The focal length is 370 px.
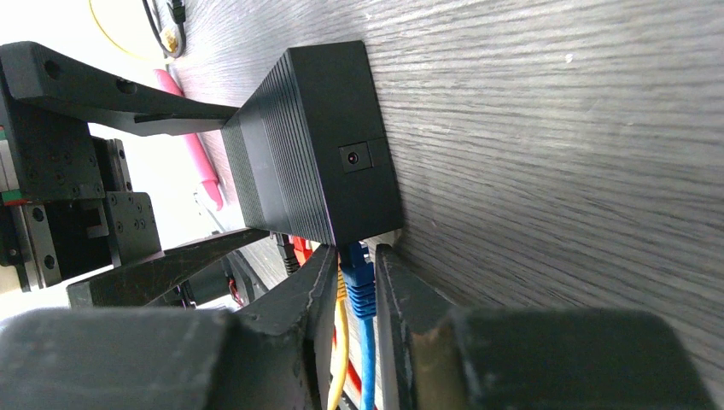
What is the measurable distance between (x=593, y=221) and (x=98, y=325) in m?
0.08

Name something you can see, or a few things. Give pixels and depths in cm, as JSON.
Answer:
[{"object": "blue plug", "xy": [359, 289], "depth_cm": 13.8}]

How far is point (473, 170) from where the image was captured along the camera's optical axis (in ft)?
0.33

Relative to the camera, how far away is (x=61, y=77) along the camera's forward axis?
15.0 cm

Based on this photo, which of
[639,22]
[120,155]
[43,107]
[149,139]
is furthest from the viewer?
[149,139]

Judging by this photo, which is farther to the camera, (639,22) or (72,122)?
(72,122)

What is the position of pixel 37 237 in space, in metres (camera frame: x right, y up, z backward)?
(-0.133, -0.013, -0.149)

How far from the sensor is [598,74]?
2.67 inches

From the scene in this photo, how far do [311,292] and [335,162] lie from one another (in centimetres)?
4.9

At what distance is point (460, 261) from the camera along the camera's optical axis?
116mm

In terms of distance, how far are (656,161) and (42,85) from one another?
19.6 cm

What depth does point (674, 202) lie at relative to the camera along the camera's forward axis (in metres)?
0.06

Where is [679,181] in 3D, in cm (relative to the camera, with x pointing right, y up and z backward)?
(5.3, 0.4, -6.2)

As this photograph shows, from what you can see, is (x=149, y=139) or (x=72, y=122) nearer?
(x=72, y=122)

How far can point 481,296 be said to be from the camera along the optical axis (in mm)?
112

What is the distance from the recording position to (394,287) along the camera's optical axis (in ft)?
0.31

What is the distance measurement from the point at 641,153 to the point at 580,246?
0.078 ft

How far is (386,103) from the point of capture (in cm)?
12.5
